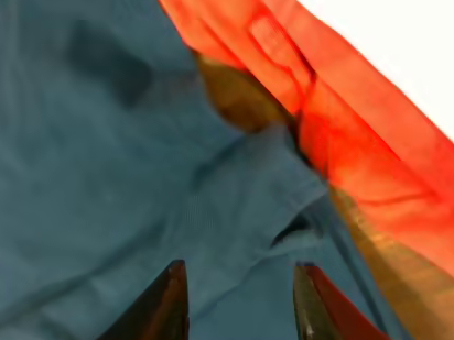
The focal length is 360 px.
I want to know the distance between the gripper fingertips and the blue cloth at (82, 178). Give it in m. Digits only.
0.154
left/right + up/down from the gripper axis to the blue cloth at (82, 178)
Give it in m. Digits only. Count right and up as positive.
-0.100, -0.034
